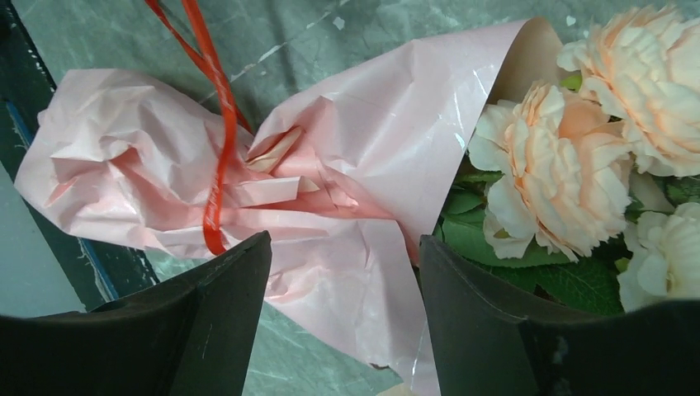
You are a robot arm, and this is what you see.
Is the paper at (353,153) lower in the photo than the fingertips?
no
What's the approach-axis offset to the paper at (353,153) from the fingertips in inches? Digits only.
2
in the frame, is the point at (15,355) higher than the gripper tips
no
